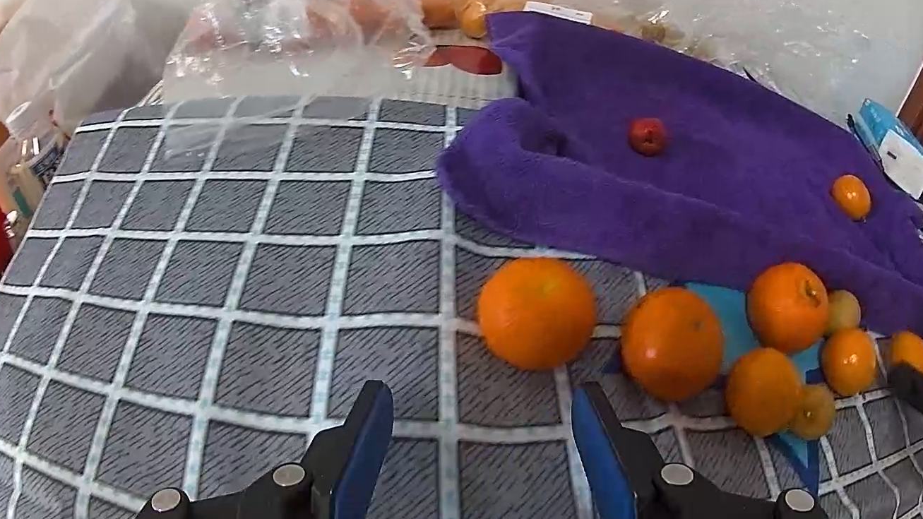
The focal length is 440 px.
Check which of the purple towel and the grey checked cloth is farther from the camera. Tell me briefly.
Looks like the purple towel.
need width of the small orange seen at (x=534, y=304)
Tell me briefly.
It measures about 40 mm.
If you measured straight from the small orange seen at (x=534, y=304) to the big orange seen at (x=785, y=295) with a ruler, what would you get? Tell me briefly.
It's about 113 mm.
